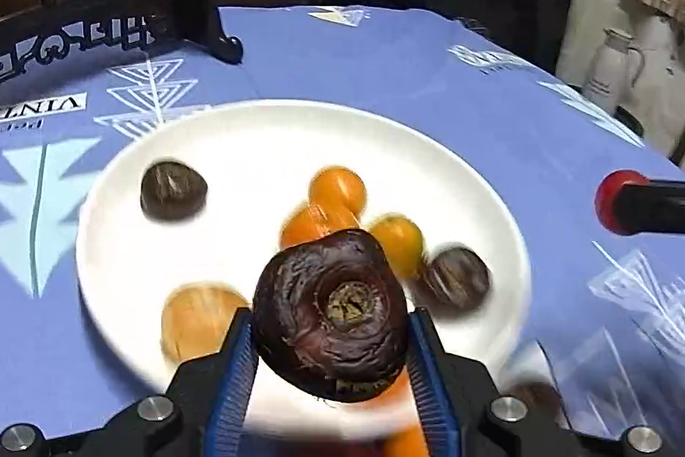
Please report the distance between the lens and the white plate. (in centimetres) 33.8 cm
Give the depth of the dark purple-brown fruit near column 330, row 314 relative to the camera. (in centimetres) 10.7 cm
Would you mind estimating how wide the dark purple-brown fruit near column 330, row 314 is, in centimetres? 3.8 cm
